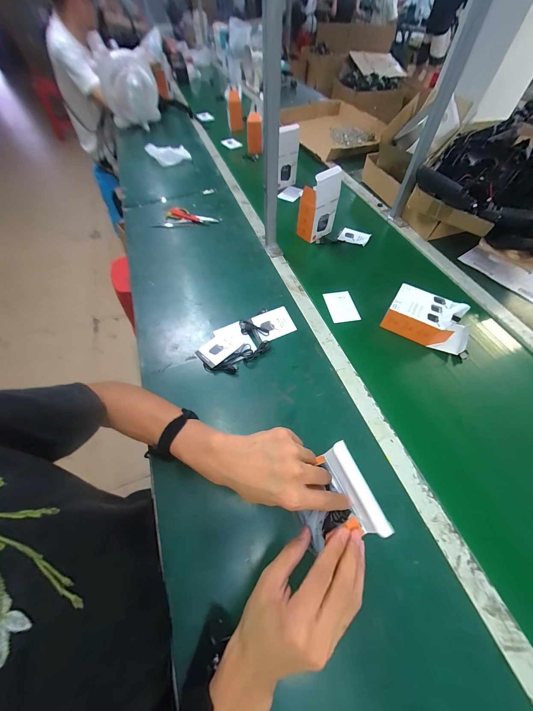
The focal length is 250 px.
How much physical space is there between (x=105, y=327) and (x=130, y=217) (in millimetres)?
899

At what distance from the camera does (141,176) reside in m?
1.027

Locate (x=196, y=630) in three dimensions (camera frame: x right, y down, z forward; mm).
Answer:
(-93, 366, 330)

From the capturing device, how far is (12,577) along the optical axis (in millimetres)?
173

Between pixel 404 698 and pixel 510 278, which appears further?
pixel 510 278

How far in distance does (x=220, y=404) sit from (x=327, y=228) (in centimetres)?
62.4

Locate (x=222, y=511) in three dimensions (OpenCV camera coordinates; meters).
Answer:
(-0.073, 0.258, 0.408)

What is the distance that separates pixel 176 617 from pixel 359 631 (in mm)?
248

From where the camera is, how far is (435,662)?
1.034 ft

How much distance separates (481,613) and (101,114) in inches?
81.23

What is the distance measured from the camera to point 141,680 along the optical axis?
0.821ft

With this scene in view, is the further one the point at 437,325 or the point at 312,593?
the point at 437,325

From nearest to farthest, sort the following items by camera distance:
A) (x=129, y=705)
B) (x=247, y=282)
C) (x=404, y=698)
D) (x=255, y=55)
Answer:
1. (x=129, y=705)
2. (x=404, y=698)
3. (x=247, y=282)
4. (x=255, y=55)

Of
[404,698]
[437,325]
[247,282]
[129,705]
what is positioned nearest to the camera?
[129,705]

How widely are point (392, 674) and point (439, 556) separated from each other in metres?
0.153

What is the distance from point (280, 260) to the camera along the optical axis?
2.314 feet

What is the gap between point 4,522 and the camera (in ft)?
0.609

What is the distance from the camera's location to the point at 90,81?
1072mm

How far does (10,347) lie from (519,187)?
2167 millimetres

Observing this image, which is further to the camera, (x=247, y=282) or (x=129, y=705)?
(x=247, y=282)

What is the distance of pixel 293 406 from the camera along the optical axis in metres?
0.488

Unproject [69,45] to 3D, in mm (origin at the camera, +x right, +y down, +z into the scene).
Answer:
(-835, -1311, 1047)

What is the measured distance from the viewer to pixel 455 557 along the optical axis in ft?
1.192
